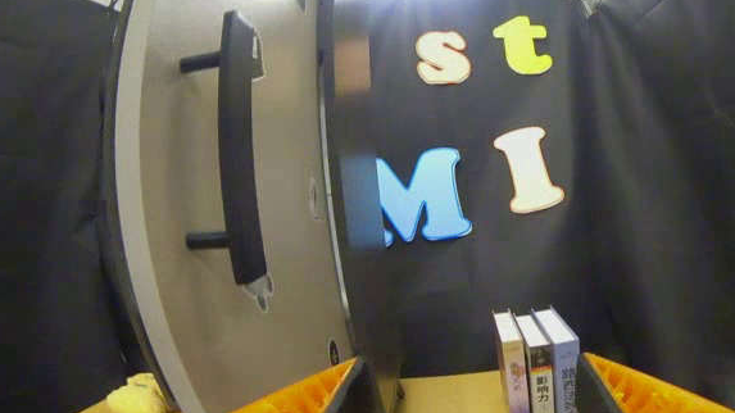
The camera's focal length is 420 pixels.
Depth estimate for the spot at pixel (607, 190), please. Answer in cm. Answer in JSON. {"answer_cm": 102.0}
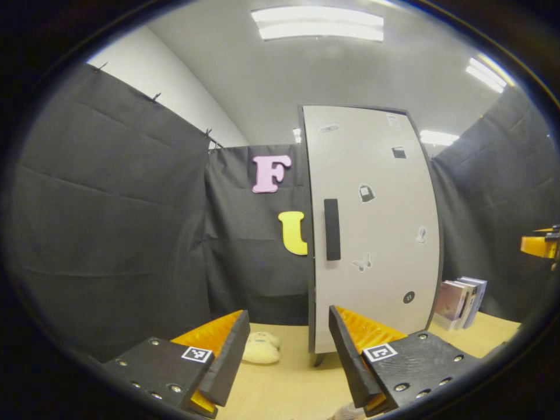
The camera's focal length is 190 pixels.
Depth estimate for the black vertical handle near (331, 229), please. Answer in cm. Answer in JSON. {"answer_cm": 40.5}
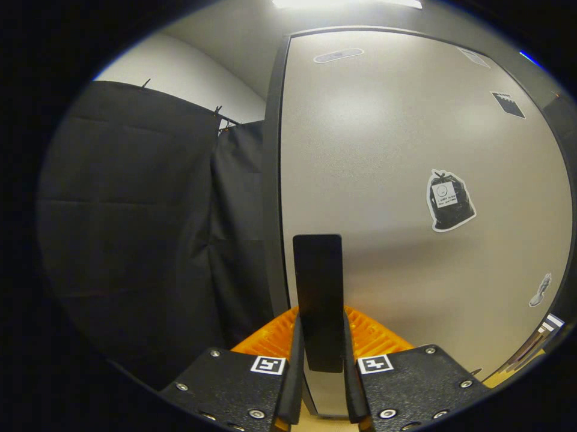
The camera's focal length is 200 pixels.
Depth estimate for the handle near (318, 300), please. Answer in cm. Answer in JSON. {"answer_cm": 10.9}
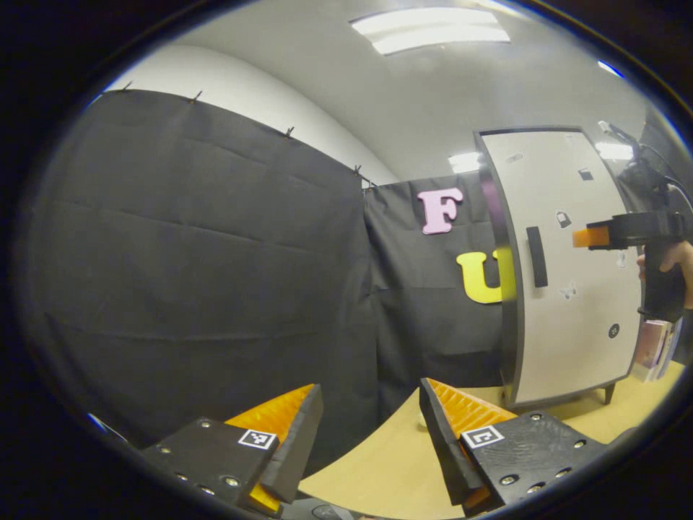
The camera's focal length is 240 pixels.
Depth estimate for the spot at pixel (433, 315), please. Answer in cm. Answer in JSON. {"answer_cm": 99.3}
